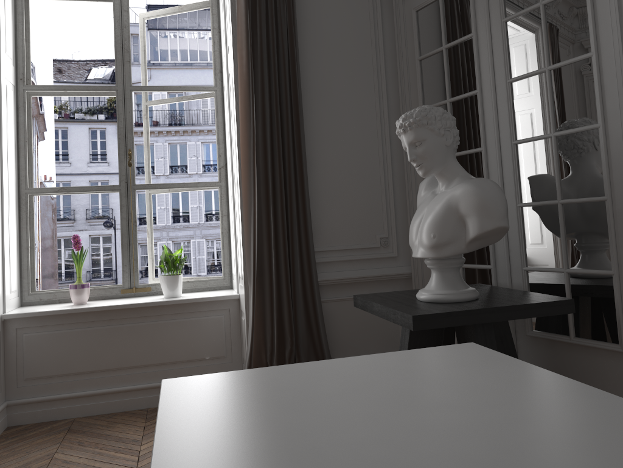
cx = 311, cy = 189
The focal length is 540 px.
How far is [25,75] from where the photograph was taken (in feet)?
12.5

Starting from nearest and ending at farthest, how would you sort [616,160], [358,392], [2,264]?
[358,392] < [616,160] < [2,264]

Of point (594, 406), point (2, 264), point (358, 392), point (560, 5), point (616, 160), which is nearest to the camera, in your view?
point (594, 406)

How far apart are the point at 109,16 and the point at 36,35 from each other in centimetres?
88

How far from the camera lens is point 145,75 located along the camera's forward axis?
4.48m

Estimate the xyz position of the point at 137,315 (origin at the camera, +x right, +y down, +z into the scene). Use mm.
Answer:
(-1154, 829, 3572)

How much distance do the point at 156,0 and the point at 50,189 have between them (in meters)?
3.99

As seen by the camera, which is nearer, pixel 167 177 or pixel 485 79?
pixel 485 79

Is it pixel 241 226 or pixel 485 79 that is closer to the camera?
pixel 485 79

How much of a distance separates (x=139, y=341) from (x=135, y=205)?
97 centimetres

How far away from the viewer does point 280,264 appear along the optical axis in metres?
3.35

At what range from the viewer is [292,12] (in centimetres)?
349

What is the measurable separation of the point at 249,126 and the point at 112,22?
435 centimetres

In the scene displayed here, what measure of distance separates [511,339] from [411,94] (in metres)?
1.71

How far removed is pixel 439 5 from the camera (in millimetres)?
3346

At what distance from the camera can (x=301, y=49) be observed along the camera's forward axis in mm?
3621

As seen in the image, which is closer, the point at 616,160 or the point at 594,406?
the point at 594,406

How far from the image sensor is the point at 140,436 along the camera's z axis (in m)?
3.04

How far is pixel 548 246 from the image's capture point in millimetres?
2699

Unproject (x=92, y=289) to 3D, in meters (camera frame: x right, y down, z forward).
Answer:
(-1.55, 0.70, 3.81)

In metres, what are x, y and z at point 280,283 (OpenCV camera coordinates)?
(-0.19, 0.58, 3.34)

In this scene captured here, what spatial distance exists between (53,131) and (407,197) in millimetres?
4735

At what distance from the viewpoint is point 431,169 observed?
2.48 metres
